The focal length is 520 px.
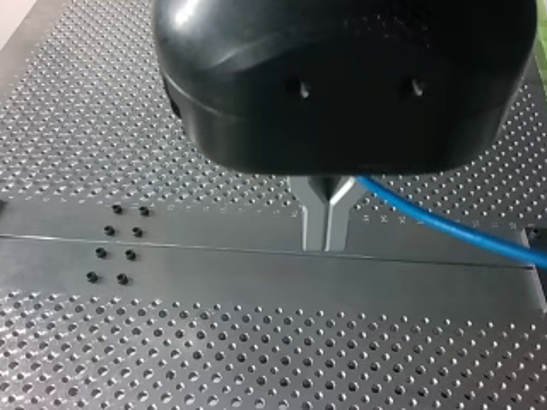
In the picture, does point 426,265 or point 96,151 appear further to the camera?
point 96,151

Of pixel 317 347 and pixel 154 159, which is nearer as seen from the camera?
pixel 317 347

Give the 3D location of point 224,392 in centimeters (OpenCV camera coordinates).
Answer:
(-4.2, 16.2, 44.7)

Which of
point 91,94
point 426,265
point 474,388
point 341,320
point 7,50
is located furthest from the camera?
point 7,50

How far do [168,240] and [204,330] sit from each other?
11.7 cm

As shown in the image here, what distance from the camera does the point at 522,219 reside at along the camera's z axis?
57.2 cm

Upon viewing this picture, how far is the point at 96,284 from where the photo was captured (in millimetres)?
517

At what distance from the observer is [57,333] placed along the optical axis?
48.2 cm

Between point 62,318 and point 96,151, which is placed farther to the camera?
point 96,151

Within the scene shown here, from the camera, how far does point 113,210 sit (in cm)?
57.9

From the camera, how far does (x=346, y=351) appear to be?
18.42 inches

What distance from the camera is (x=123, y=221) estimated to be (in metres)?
0.572

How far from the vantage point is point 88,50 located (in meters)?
0.789

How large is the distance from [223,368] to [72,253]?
0.207 meters

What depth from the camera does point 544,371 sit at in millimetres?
455

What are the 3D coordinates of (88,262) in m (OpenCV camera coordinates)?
(-0.190, 0.059, 0.535)

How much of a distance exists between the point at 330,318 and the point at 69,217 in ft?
1.001

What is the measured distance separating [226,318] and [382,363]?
15.0 centimetres

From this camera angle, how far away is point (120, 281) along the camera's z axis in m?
0.515

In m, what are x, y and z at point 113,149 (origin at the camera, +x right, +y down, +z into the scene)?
(-0.197, -0.068, 0.647)

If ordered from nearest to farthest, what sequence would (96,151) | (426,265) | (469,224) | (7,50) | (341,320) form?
(341,320)
(426,265)
(469,224)
(96,151)
(7,50)

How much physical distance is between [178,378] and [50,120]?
404 millimetres

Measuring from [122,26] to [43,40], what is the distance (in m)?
0.118
